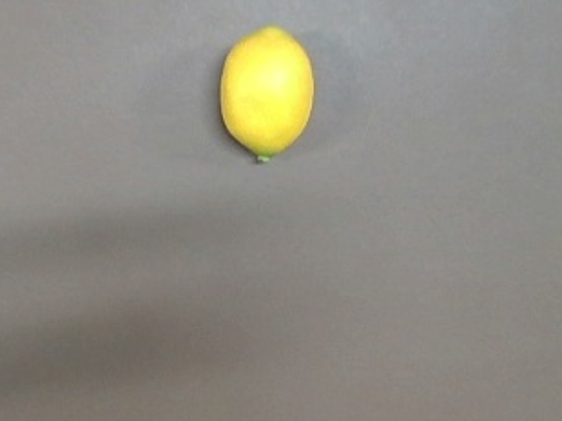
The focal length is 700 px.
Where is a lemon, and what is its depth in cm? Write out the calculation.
Pixel: (267, 73)
Edge pixels: (228, 52), (304, 128)
Size in the image = √((304 - 228)² + (128 - 52)²) = 107 px
Real size ≈ 7.2 cm
Depth = focal length × real size / size in the image = 700 × 7.2 / 107 = 47.1 cm
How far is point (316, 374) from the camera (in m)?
0.553
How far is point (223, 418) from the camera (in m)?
0.559
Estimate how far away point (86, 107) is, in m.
0.523
